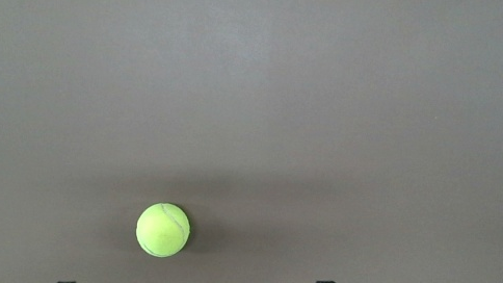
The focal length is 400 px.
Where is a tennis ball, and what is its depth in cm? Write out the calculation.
Position in the image: (163, 227)
Edges: (136, 229), (189, 229)
Size in pixels = 189 − 136 = 53 px
Physical size ≈ 6.7 cm
Depth = focal length × physical size ÷ size in pixels = 400 × 6.7 ÷ 53 = 50.6 cm
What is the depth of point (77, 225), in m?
0.54
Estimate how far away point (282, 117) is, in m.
0.52
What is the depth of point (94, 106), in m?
0.52
